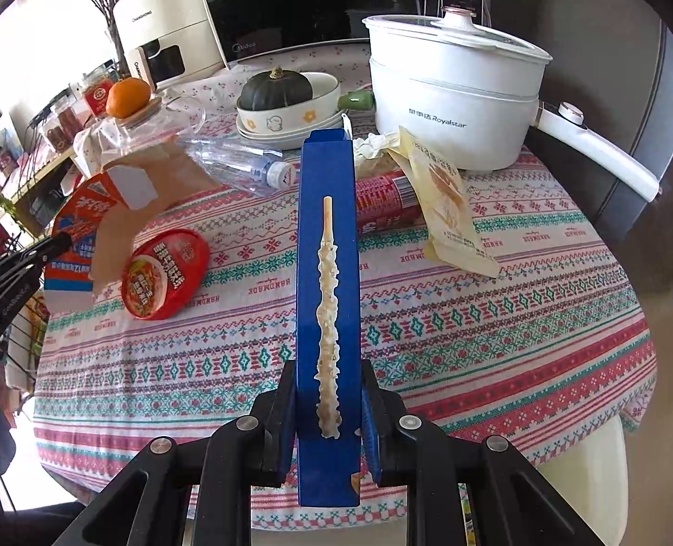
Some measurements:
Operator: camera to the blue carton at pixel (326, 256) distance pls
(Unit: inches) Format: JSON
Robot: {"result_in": 4.4}
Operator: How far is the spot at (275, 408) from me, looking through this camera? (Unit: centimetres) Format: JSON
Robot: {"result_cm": 8.1}
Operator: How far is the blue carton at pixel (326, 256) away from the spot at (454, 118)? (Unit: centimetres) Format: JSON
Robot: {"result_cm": 25.4}
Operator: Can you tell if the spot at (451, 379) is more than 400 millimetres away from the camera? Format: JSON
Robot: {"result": false}
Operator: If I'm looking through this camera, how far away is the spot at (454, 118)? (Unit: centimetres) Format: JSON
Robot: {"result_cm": 25.8}
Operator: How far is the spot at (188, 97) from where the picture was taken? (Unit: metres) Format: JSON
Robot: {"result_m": 0.447}
